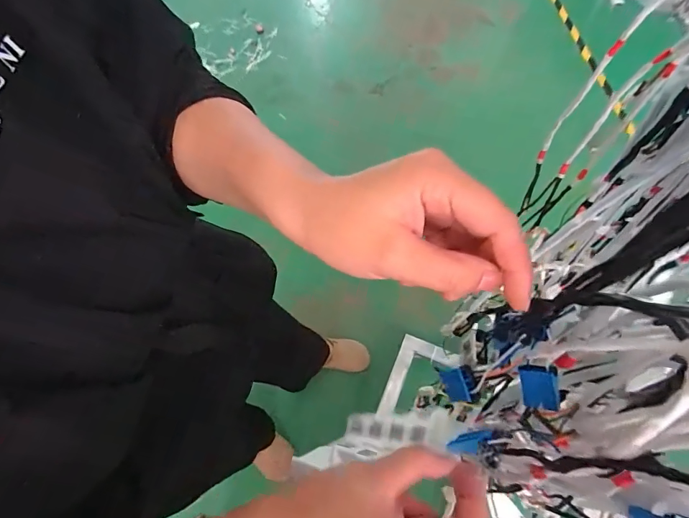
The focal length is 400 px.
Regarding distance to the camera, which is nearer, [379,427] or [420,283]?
[420,283]

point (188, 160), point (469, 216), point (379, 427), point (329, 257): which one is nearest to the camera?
point (469, 216)

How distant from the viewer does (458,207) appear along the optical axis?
193mm

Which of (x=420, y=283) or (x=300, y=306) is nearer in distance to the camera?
(x=420, y=283)

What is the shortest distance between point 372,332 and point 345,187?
3.851 ft

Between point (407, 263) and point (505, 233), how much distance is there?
49mm

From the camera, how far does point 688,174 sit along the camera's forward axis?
0.438m

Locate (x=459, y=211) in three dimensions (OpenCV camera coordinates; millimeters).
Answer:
(56, -23, 194)

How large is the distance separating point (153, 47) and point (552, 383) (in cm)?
34.5

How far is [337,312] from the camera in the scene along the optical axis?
4.580 feet

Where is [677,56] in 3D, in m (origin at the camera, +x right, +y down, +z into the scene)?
(0.304, -0.185, 0.358)

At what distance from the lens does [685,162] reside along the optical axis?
433 millimetres

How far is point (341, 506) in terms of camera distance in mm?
245

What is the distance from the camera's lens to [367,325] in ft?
4.470

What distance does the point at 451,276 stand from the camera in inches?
7.53

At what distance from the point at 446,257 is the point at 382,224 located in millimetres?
35

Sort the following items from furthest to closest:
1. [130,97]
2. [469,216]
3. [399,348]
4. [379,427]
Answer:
[399,348], [379,427], [130,97], [469,216]

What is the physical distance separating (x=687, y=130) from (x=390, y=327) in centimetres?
101.2

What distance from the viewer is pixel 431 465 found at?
10.54 inches

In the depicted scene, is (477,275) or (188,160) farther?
(188,160)

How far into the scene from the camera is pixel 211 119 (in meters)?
0.293

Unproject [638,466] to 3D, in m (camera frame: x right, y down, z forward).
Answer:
(0.120, 0.084, 0.162)

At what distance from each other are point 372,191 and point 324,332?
121.6 cm
